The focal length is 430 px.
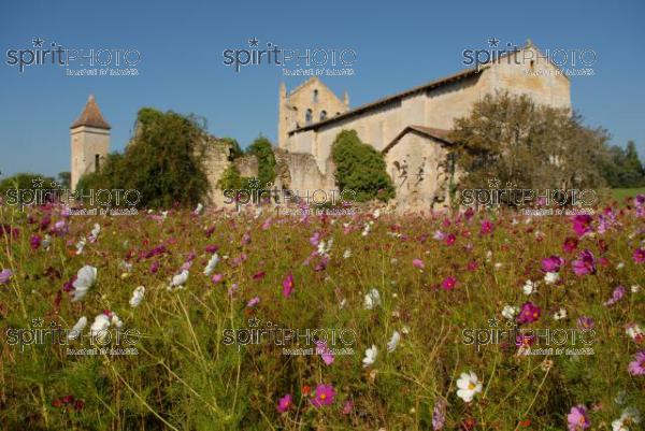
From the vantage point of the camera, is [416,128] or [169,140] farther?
[416,128]

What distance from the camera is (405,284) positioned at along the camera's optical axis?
112 inches

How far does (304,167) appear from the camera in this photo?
23484 mm

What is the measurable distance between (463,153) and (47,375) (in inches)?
744

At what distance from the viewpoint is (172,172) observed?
1606cm

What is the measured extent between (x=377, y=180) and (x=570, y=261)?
905 inches

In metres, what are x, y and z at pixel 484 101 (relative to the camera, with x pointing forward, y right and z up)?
(19.33, 7.35, 5.17)

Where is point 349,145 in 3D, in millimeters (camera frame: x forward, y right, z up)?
(26578, 1712, 4363)

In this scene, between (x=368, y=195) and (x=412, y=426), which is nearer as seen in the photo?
(x=412, y=426)

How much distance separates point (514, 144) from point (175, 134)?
13.8m

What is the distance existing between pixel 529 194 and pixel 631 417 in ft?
55.9

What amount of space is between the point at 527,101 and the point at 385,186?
8.84 metres

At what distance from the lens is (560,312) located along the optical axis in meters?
1.88

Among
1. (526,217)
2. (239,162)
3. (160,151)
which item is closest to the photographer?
(526,217)

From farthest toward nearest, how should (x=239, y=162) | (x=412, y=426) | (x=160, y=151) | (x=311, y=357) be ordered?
(x=239, y=162), (x=160, y=151), (x=311, y=357), (x=412, y=426)

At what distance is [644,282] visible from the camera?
7.05ft

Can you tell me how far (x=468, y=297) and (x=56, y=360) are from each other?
1997mm

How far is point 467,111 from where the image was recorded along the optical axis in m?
23.0

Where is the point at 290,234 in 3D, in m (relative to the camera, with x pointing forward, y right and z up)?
(4.28, -0.32, -0.19)

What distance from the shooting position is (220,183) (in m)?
18.9

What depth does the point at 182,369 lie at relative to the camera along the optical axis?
5.57 feet

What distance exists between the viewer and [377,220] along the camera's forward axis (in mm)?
5230

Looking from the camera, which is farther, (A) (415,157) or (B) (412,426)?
(A) (415,157)
